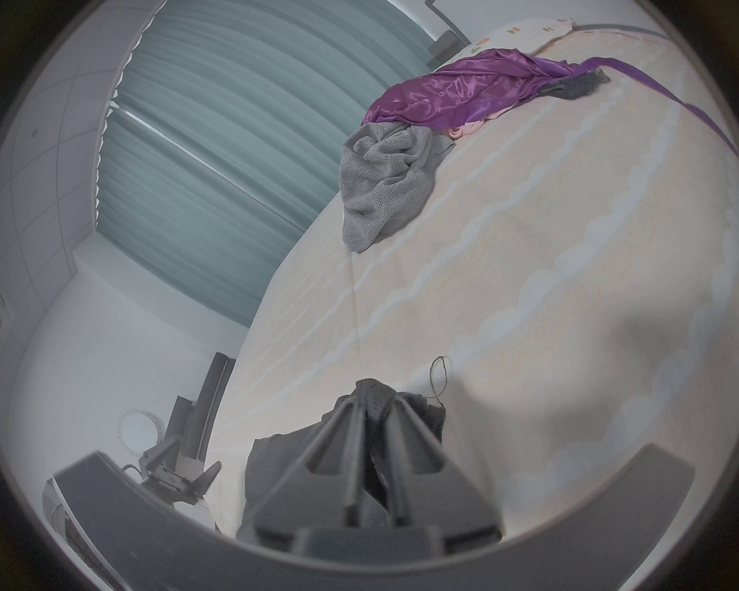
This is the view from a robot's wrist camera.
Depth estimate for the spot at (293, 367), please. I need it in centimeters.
About 28.0 cm.

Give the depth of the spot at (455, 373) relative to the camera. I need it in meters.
About 0.105 m.

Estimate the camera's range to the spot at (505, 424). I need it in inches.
About 2.8 in.

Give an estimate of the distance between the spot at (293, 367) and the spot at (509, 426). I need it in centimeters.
About 28.0 cm.

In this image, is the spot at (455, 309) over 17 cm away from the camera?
No.

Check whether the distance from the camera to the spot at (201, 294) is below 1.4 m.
No.

